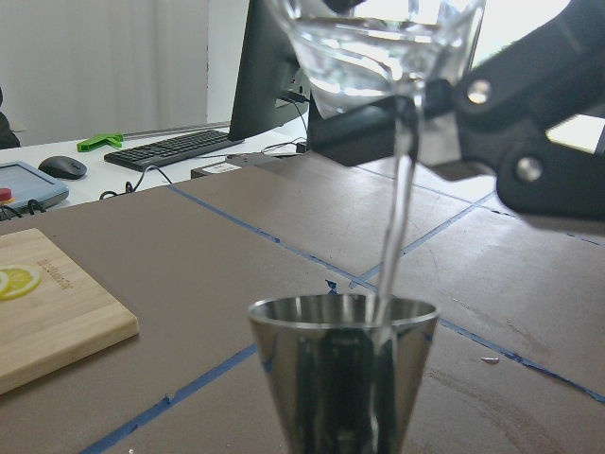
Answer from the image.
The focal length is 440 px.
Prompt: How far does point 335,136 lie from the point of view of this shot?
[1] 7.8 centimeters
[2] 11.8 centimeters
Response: 2

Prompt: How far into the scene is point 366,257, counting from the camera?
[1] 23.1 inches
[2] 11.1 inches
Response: 1

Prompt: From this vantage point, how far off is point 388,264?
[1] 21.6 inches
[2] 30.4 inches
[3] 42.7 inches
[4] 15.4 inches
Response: 1

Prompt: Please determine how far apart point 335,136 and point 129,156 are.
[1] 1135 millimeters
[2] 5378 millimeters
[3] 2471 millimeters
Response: 1

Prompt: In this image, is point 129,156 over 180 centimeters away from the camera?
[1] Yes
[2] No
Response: 2

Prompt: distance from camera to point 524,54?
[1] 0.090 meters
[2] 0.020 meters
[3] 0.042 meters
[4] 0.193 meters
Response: 1

